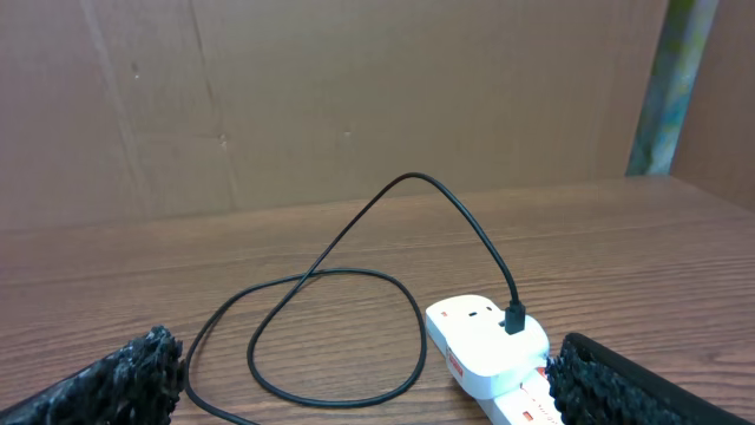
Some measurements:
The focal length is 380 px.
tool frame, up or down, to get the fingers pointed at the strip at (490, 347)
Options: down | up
down
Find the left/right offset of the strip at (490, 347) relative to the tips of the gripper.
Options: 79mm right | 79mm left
79mm right
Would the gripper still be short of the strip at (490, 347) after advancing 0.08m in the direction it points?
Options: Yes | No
Yes
